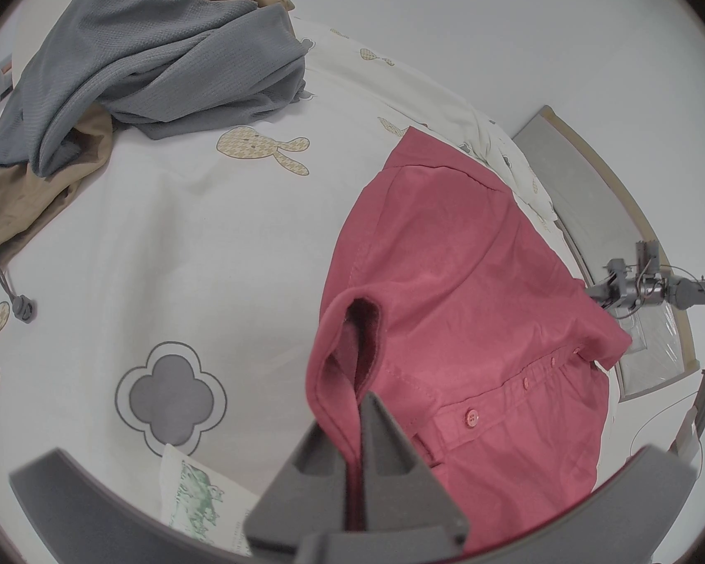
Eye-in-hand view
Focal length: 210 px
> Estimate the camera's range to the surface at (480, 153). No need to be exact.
Roughly 0.47m from the viewpoint.
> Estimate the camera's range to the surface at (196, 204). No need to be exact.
Roughly 0.10m from the viewpoint.
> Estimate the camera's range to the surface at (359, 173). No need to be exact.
Roughly 0.19m from the viewpoint.
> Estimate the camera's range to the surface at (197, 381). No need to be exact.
Roughly 0.07m from the viewpoint.
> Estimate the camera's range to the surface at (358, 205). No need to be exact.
Roughly 0.16m from the viewpoint.
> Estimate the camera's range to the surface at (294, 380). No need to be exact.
Roughly 0.09m from the viewpoint.
